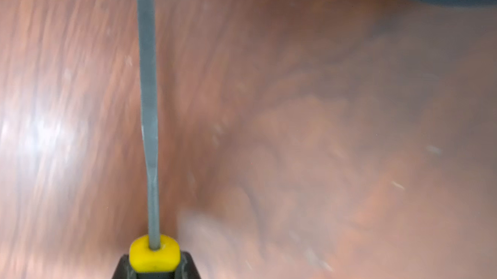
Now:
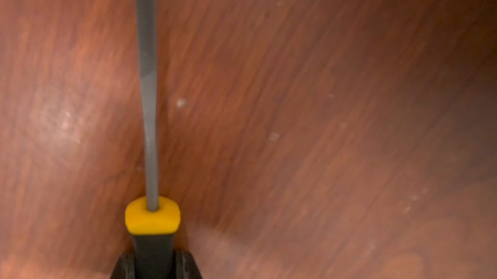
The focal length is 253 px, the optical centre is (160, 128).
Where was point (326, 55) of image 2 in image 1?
out of view
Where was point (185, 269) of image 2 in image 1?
on the gripper
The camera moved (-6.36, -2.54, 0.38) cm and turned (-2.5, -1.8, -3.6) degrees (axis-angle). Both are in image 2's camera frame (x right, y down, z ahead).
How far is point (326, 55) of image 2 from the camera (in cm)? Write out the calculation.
Match in image 1: out of view, so can't triangulate
Depth by eye ≈ 7.3 cm
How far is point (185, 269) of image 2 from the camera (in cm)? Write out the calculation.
Match in image 1: it moves with the camera, so can't triangulate
Depth by eye ≈ 8.6 cm
